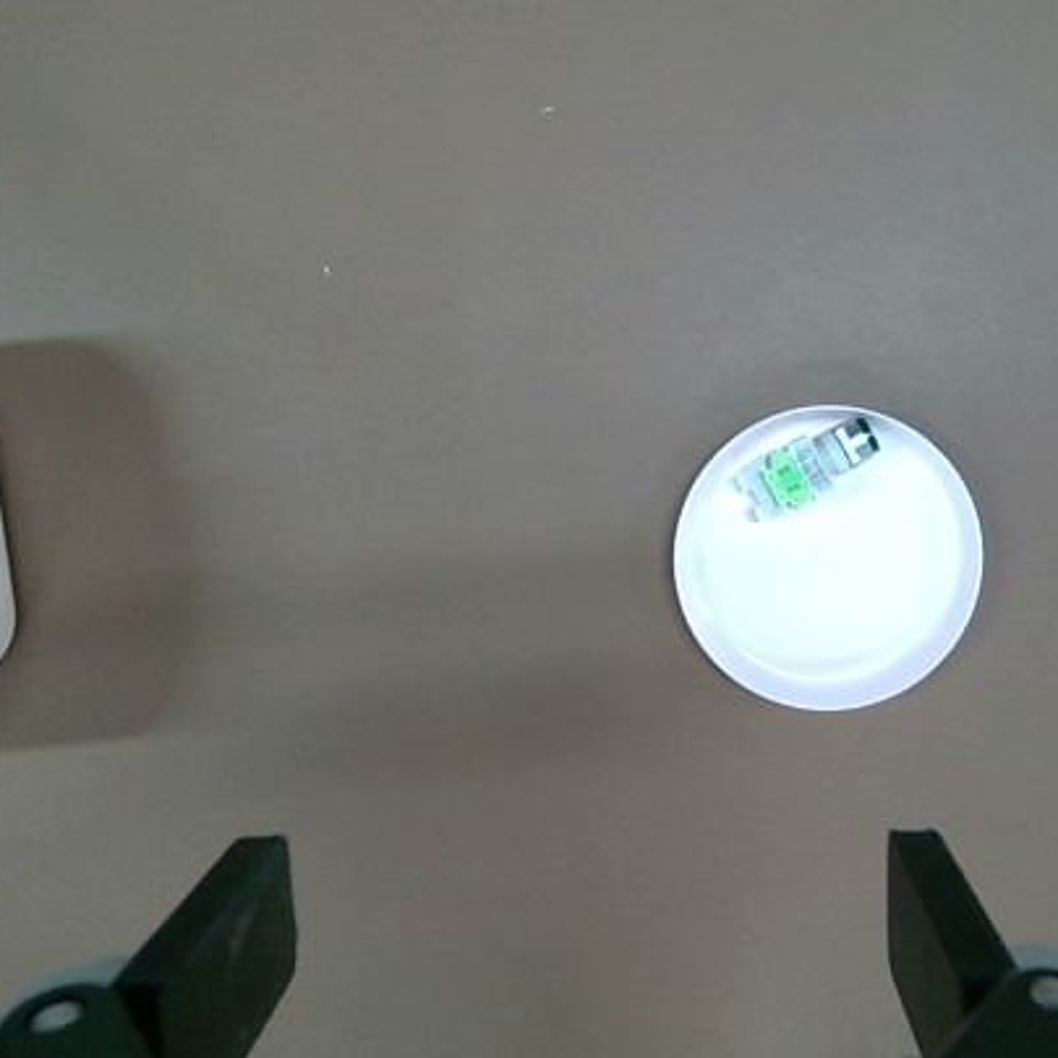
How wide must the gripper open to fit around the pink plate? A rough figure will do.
About 0.19 m
